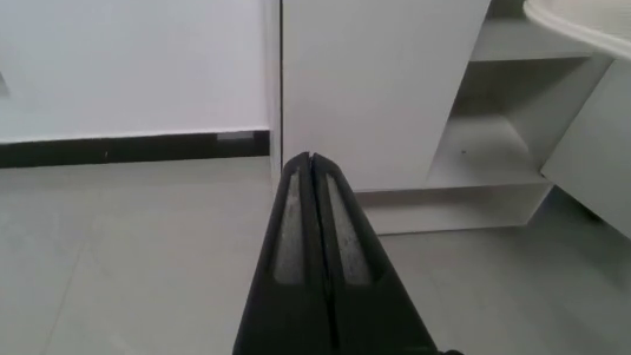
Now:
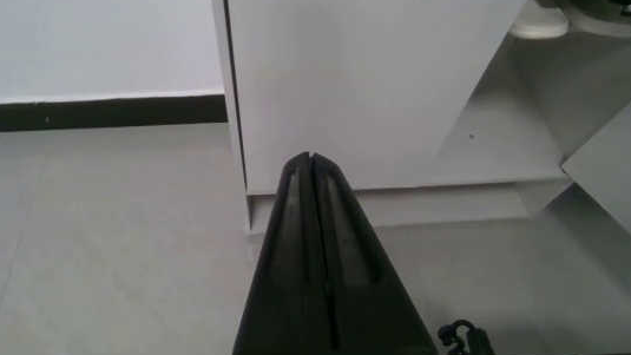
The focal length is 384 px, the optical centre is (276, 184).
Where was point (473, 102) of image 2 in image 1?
[461, 127]
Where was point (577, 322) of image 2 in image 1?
[574, 307]
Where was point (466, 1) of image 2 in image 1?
[443, 31]
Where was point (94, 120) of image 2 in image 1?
[145, 154]
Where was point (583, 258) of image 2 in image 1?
[572, 256]
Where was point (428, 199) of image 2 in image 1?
[432, 210]
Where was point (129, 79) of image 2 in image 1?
[178, 118]
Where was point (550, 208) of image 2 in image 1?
[538, 215]
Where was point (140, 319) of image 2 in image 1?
[189, 310]
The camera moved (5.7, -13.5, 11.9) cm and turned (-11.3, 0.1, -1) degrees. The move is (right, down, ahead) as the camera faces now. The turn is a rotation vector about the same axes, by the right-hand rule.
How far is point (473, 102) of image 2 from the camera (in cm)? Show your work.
Match in image 1: (461, 127)
Lens distortion: small
Without the rotation = (461, 127) rotated by (11.3, -0.1, 1) degrees = (471, 50)
Disparity in y = 50 − 102 = -52 px
Pixels from centre = 50 − 184 = -134 px
Depth = (focal length × move down − pixels from centre × move ahead) ÷ disparity = (384 × (-13.5) − (-134) × 11.9) ÷ (-52) = (-5184 − (-1594.6)) ÷ (-52) = -3589.4 ÷ (-52) = 69.0 cm
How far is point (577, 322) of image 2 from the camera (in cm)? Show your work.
Match in image 1: (574, 307)
Lens distortion: too large to triangulate
Estimated depth ≈ 63.8 cm
